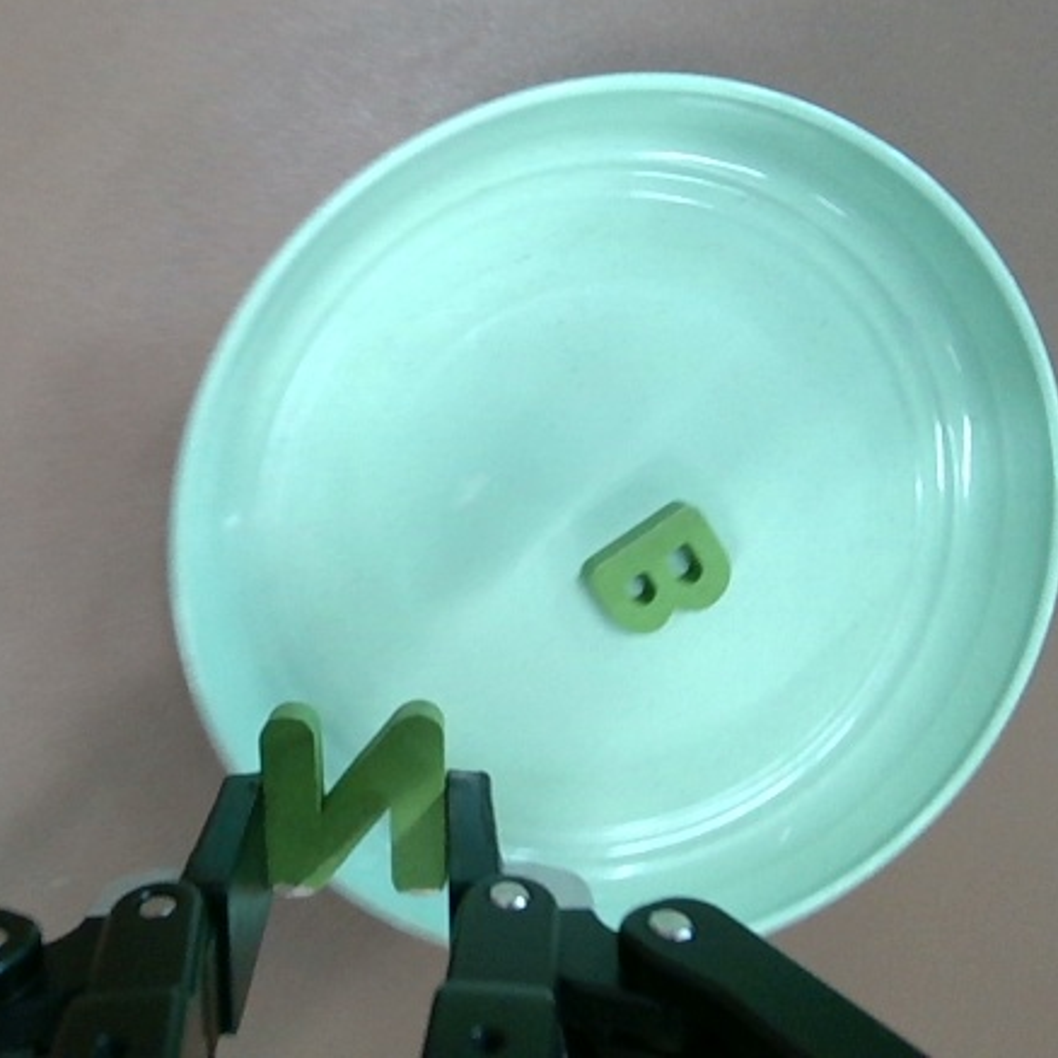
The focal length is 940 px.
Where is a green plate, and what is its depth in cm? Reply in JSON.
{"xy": [612, 298], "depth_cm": 21.3}
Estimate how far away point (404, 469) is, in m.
0.216
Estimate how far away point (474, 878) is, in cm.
12.4
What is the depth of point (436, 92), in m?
0.206
